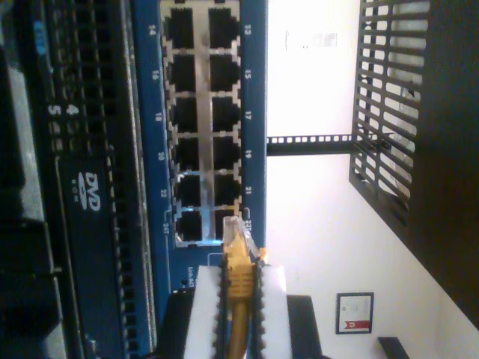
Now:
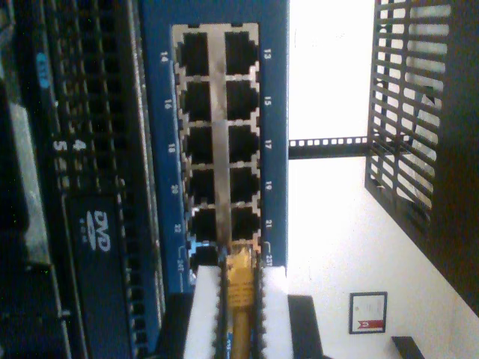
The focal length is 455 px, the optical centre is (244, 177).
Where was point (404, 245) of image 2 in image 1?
[391, 246]
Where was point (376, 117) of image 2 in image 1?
[360, 113]
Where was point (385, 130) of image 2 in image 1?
[368, 125]
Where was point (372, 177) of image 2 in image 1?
[356, 171]
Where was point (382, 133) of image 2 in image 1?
[366, 128]
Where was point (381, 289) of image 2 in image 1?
[367, 289]
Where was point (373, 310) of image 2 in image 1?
[359, 310]
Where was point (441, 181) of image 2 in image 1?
[419, 171]
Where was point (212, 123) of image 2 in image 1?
[196, 94]
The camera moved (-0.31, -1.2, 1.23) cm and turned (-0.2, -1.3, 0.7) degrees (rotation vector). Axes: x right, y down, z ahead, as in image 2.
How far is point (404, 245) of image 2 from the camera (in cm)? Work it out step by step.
Match in image 1: (391, 246)
Lens distortion: small
With the camera's turn undone = (391, 246) rotated by (0.2, 1.3, -0.7) degrees = (403, 243)
Shift in y = 243 - 245 = -2 px, too small to triangulate
Estimated depth ≈ 342.3 cm
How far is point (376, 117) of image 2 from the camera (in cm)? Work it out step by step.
Match in image 1: (360, 113)
Lens distortion: small
With the camera's turn undone = (360, 113) rotated by (0.2, 1.3, -0.7) degrees = (370, 110)
Shift in y = 110 - 117 = -7 px, too small to triangulate
Estimated depth ≈ 56.0 cm
